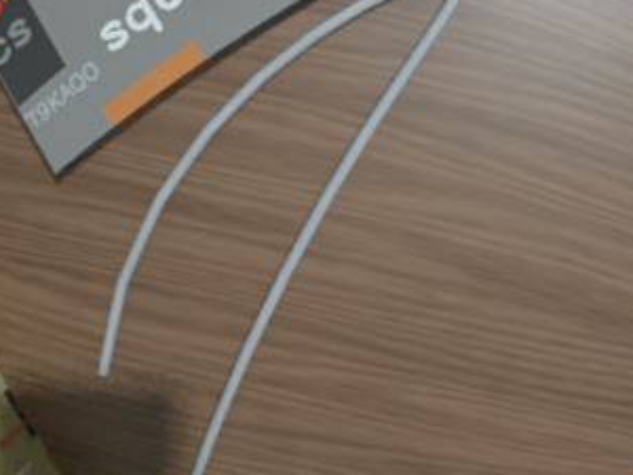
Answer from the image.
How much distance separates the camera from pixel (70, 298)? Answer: 192 mm.
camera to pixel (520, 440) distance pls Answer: 187 mm.
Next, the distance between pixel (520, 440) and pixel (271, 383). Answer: 87 mm.
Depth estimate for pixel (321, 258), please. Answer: 183 mm.
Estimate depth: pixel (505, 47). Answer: 169 mm.
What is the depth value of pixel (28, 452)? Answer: 192 mm.
